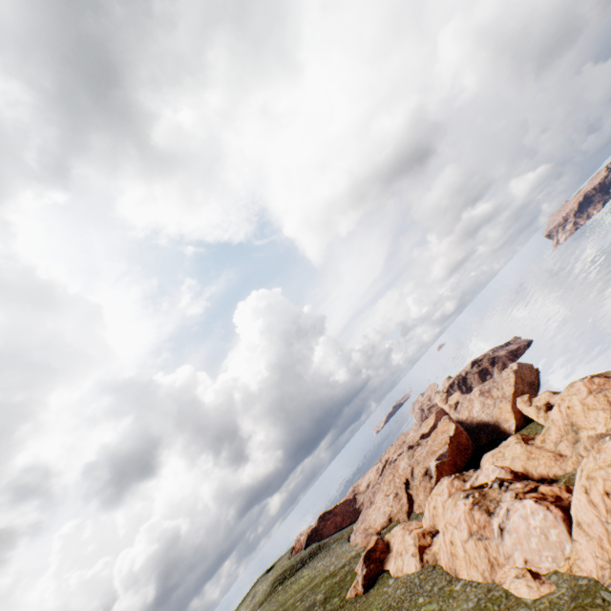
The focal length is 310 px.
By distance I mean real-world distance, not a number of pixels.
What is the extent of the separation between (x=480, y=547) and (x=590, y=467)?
14.1 metres

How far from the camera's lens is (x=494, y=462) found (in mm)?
53781

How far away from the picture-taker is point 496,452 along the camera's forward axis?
55.8 m

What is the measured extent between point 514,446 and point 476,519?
2671 centimetres

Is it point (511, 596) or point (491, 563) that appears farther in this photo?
point (491, 563)

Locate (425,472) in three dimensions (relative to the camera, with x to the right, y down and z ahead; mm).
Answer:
(25860, 35957, 65938)

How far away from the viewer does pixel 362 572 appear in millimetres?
48156

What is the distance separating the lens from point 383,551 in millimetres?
52938

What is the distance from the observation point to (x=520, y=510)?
28.6m

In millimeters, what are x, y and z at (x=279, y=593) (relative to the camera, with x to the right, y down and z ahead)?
(-5849, 64128, 68062)

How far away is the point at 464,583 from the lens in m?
31.3

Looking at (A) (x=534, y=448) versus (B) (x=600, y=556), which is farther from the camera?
(A) (x=534, y=448)

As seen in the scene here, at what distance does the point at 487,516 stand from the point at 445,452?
130 feet

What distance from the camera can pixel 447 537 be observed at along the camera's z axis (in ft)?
116

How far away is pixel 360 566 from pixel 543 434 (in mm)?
36777

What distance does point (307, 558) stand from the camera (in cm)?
7712

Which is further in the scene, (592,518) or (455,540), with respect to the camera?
(455,540)

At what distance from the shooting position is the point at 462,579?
105ft

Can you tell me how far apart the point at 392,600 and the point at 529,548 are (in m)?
18.8

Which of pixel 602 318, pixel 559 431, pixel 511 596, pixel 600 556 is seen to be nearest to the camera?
pixel 600 556

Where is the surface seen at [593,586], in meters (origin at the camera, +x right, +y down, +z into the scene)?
(19.90, 19.44, 21.12)

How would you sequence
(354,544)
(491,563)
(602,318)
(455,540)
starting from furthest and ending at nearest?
(602,318) > (354,544) > (455,540) > (491,563)

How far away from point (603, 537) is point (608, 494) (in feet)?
9.88
